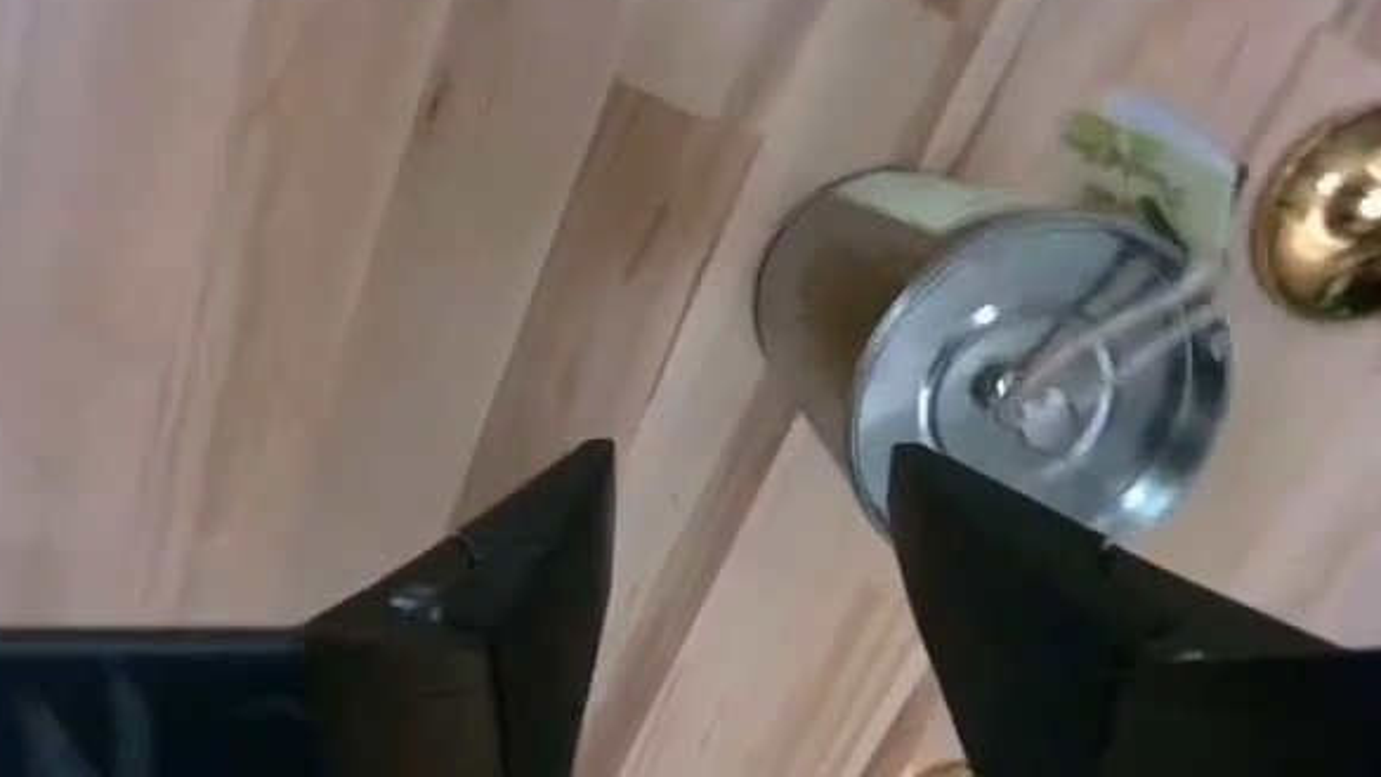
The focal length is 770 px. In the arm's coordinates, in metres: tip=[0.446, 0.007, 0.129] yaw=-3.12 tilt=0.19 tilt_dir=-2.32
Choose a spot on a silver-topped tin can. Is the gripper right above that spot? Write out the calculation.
Silver-topped tin can: pixel (992, 364)
Spot straight below the gripper: (671, 339)
Gap right in the picture ≈ 0.051 m
Gap up in the picture ≈ 0.010 m (as if seen from straight overhead; perspective puts the point's pixel below the landing spot)
Picture right, in the arm's axes = (cos(yaw), sin(yaw)) = (cos(-3.12), sin(-3.12)) = (-1.000, -0.022)
Picture up, in the arm's axes = (-sin(yaw), cos(yaw)) = (0.022, -1.000)
Move = gap right × picture right + gap up × picture up = 0.051 × (-1.000, -0.022) + 0.010 × (0.022, -1.000) = (-0.051, -0.011) m
Goal = tip + move = (0.446, 0.007) + (-0.051, -0.011) = (0.395, -0.004) m
Distance to move = √((-0.051)² + (-0.011)²) = 0.052 m
Lined up (within 0.02 m)? 0.052 ≥ 0.02, so no
